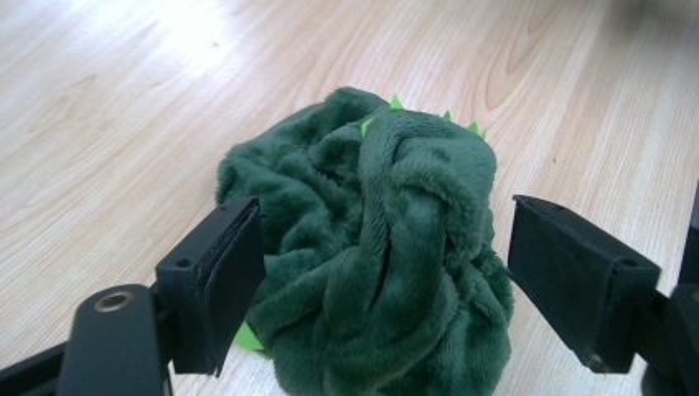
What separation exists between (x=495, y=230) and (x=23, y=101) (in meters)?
0.345

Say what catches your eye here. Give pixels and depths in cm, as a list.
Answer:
- cloth (379, 248): 9.8 cm

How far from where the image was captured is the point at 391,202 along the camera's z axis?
97 mm

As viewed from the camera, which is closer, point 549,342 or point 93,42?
point 549,342

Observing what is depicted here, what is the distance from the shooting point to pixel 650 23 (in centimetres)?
28.1

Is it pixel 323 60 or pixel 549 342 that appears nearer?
pixel 549 342

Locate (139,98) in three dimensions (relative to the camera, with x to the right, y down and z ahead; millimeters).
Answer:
(-156, -74, 263)

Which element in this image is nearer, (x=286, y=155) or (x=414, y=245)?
(x=414, y=245)

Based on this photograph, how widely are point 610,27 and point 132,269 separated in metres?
0.385

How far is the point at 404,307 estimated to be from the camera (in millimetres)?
94

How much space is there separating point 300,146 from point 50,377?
14.9 centimetres

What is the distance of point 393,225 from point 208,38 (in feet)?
0.877

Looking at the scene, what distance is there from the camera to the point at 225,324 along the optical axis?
7.6cm

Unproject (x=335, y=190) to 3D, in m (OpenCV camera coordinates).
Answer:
(-0.007, -0.004, 0.169)

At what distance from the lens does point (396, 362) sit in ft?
0.314

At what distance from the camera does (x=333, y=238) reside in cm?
16.3

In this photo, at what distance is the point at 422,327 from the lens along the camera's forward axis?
9.5 cm

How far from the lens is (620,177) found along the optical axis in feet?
0.735
